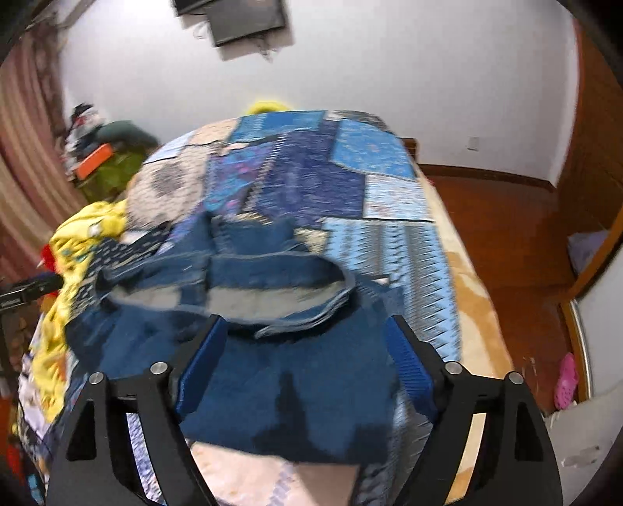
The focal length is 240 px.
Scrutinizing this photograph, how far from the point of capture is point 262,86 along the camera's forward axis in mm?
1087

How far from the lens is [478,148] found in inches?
44.98

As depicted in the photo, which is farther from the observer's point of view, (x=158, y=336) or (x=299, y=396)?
(x=158, y=336)

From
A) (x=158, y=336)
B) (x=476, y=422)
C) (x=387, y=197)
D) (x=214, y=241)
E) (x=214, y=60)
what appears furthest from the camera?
(x=214, y=60)

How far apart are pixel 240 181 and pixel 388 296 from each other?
0.394 meters

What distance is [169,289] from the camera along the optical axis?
12.08 inches

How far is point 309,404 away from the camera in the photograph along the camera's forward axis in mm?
184

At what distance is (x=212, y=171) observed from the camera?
56.3 cm

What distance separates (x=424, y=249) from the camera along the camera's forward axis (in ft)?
1.040

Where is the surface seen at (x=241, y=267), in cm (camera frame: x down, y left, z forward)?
(1.2, 8.2, 30.5)

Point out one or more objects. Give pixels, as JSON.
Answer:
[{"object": "pink shoe", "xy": [565, 380]}]

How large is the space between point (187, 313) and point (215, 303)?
4.9 centimetres

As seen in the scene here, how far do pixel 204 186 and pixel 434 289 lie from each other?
0.560 metres

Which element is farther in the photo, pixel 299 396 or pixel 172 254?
pixel 172 254

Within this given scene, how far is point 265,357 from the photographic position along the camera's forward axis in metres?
0.221

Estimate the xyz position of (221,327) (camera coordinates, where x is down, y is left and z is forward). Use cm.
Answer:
(3.1, 3.7, 10.0)

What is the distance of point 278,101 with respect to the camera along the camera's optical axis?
115.7 centimetres

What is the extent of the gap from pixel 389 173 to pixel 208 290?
0.452 metres
